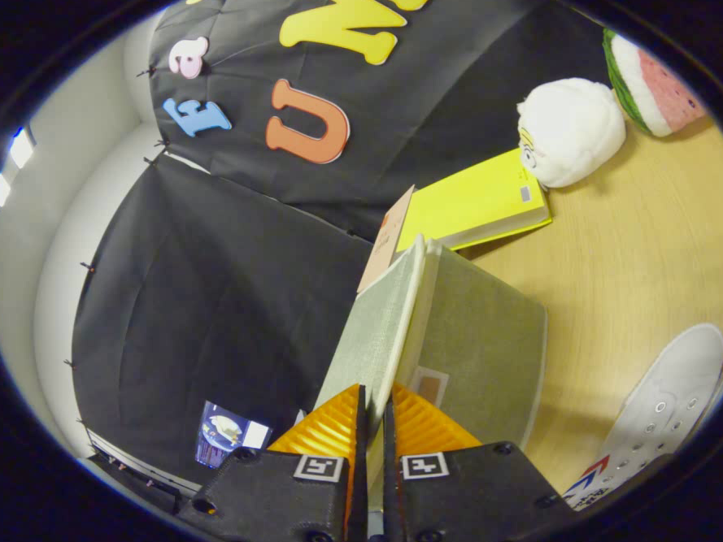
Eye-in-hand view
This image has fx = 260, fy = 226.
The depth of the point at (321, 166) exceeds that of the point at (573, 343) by 615 millimetres.
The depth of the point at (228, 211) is 1043 millimetres.
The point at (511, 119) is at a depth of 402 millimetres.
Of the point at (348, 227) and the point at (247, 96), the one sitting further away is the point at (348, 227).
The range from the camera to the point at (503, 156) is 375 millimetres.
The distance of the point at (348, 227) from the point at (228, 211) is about 558 millimetres.
